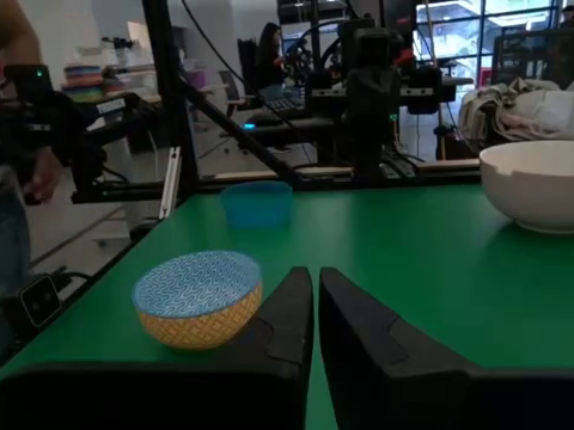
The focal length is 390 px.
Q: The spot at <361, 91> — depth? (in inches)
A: around 20.9 in
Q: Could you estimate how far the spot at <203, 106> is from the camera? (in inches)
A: around 27.7 in
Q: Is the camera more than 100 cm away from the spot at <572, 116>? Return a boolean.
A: true
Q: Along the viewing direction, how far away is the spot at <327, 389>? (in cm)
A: around 30.0 cm
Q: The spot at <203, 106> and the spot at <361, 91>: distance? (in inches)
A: around 12.2 in
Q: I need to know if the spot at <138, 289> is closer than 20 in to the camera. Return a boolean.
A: true
